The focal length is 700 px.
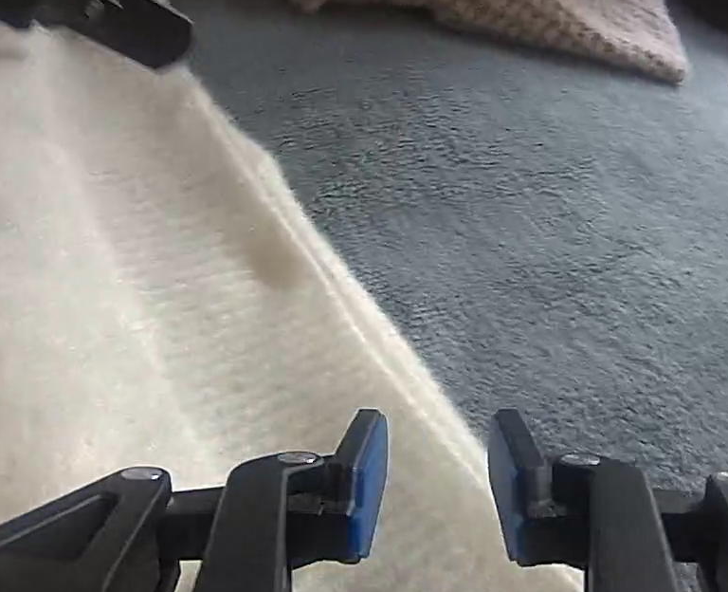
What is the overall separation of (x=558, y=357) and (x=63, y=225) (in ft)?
0.579

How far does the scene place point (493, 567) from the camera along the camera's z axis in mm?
158

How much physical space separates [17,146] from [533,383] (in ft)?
0.642

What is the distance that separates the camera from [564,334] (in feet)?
0.856

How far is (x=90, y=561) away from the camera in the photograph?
70 mm

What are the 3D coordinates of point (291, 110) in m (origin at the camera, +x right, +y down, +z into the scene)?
(-0.033, -0.081, 0.306)

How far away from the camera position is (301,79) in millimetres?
324

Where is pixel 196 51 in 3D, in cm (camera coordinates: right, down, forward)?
(-8.2, -11.5, 31.8)

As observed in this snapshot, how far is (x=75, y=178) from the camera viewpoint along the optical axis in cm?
22.0

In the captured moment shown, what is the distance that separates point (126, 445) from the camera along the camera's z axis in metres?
0.163

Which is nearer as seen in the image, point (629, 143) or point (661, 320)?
point (661, 320)

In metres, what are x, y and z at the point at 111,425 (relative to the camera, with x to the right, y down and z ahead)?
(-0.062, 0.032, 0.165)

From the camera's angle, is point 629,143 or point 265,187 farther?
point 629,143

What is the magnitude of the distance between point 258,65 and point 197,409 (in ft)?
0.654

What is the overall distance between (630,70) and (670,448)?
0.305 m

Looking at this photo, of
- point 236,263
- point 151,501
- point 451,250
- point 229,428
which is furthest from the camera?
point 451,250

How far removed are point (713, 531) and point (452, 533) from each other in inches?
3.65

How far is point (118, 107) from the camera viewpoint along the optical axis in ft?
0.820

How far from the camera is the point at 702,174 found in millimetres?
380

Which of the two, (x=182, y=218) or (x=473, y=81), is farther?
(x=473, y=81)

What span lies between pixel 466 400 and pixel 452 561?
0.076 m

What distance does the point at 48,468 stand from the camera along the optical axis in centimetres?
15.0

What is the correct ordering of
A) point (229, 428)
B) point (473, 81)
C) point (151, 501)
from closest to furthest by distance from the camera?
point (151, 501) < point (229, 428) < point (473, 81)
